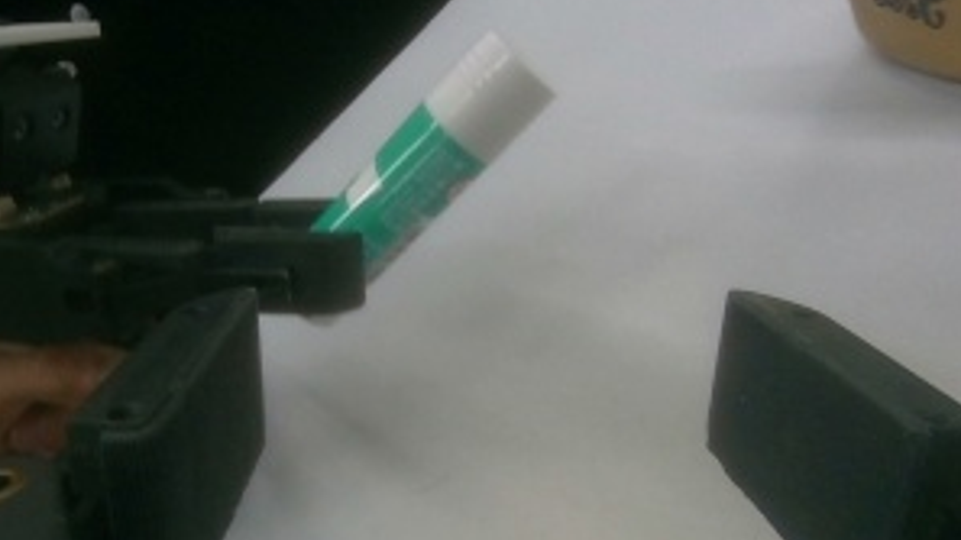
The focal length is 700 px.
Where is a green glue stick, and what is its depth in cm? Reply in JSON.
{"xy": [486, 98], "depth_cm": 19.1}
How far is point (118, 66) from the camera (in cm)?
107.6
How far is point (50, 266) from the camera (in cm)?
18.2
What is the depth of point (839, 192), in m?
0.216
